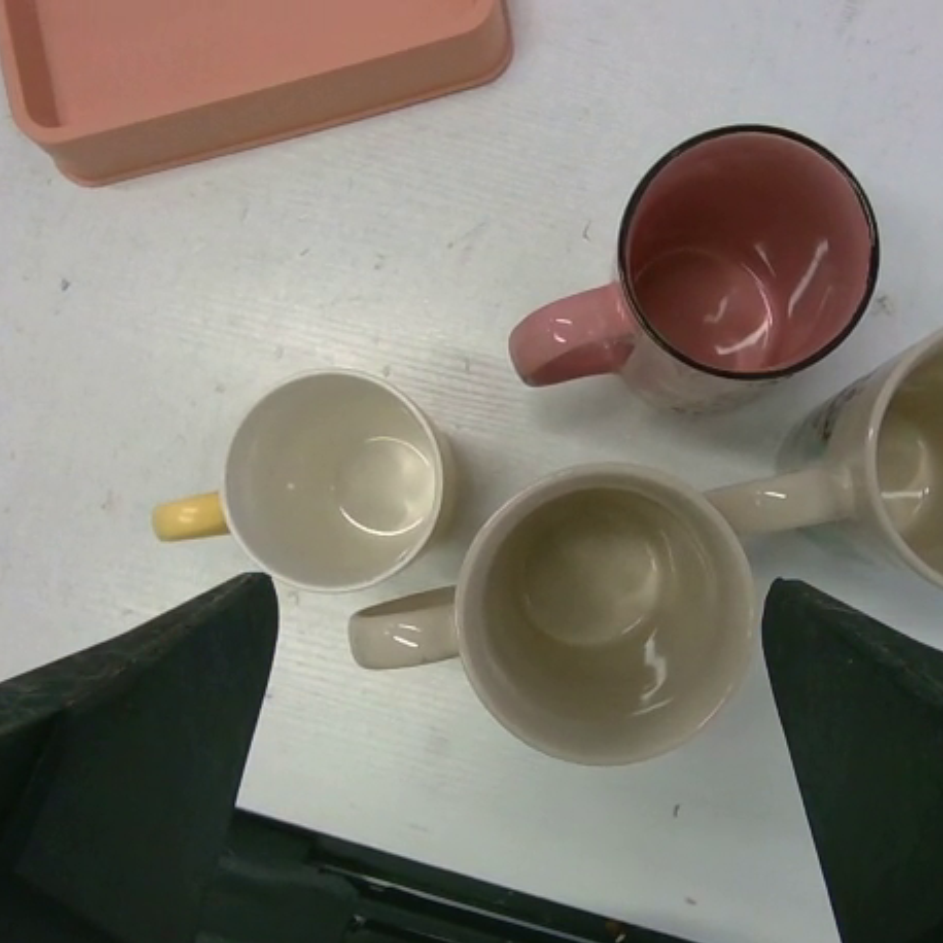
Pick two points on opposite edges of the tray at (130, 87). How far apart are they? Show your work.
Physical size ≈ 19.7 cm
Edge pixels: (9, 92), (451, 92)
Size in pixels = 451 - 9 = 442 px
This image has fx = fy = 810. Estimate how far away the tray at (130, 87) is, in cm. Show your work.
Depth = focal length · physical size / size in pixels = 810 · 19.7 / 442 = 36.1 cm
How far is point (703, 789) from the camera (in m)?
0.381
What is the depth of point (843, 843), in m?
0.112
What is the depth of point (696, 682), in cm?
25.4
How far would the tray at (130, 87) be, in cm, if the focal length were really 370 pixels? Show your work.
Depth = focal length · physical size / size in pixels = 370 · 19.7 / 442 = 16.5 cm
